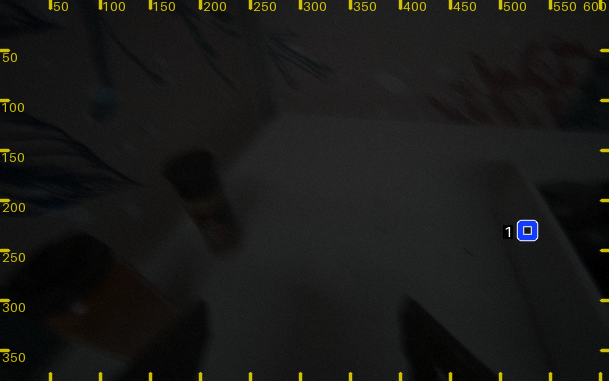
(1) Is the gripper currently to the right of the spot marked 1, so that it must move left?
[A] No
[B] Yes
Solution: A
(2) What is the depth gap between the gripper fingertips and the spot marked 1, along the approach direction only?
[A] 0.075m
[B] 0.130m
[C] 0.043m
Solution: A
